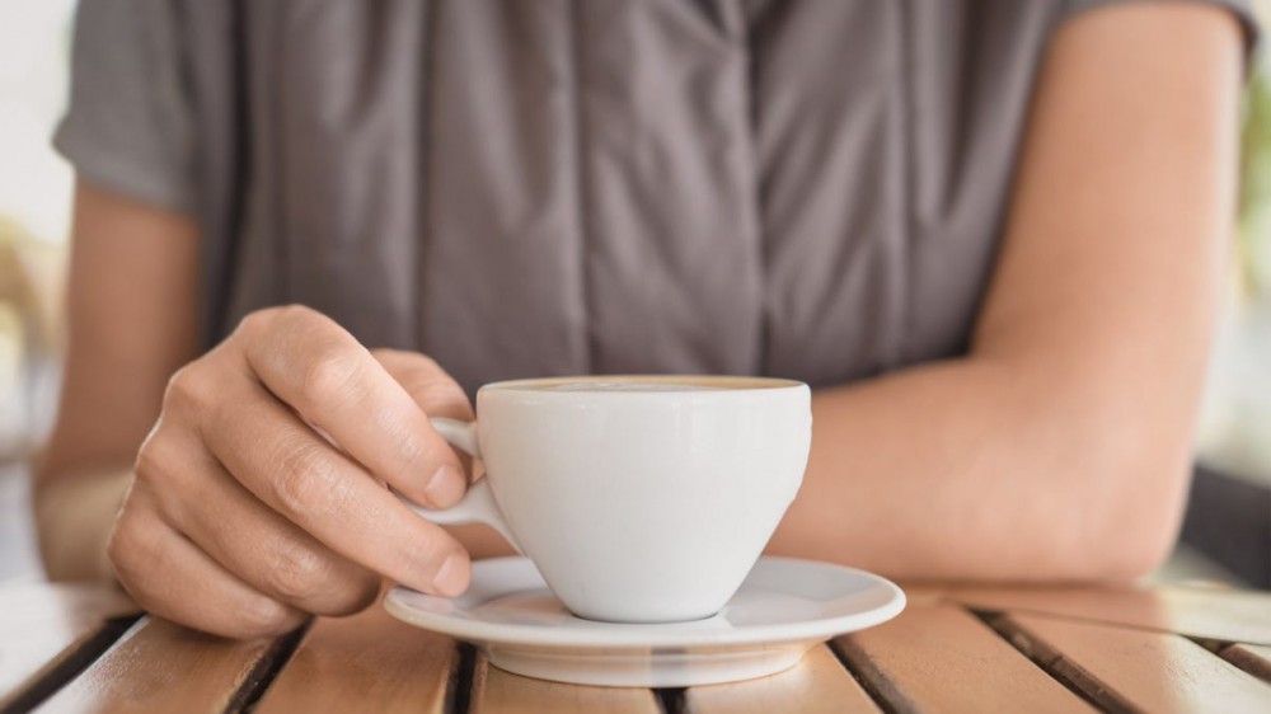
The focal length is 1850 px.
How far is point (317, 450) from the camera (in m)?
0.543
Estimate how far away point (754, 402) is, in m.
0.516
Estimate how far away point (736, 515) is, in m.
0.527
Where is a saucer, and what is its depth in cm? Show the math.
Location: (655, 649)
Opposite edges: (395, 615), (903, 607)
Size in pixels = sqrt((903 - 395)^2 + (615 - 607)^2) = 508 px
Real size: about 14.3 cm
Distance = focal length * real size / size in pixels = 1850 * 14.3 / 508 = 52.1 cm
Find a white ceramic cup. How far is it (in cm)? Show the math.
Location: (637, 483)
Opposite edges: (412, 506), (801, 479)
Size in pixels = sqrt((801 - 412)^2 + (506 - 479)^2) = 390 px
Real size: about 11.0 cm
Distance = focal length * real size / size in pixels = 1850 * 11.0 / 390 = 52.2 cm
